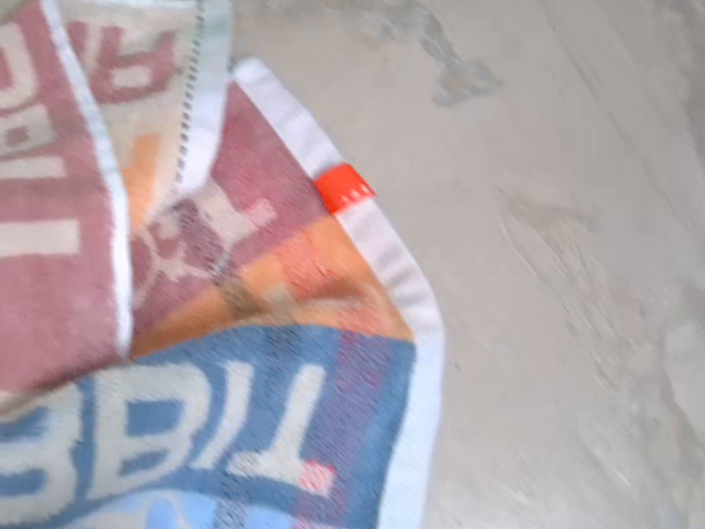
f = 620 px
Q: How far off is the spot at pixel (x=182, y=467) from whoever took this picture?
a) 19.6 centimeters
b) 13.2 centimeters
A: a
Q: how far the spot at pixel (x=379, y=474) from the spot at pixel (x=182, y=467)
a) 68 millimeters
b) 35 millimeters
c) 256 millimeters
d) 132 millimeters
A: a
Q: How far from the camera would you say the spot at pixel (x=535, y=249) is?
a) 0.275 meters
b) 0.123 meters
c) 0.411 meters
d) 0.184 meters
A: a
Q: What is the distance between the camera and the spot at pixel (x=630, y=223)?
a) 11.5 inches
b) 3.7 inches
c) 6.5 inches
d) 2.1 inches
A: a
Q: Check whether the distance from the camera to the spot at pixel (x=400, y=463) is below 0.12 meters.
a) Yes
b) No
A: b
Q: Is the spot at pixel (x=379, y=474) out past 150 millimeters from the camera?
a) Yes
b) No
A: a
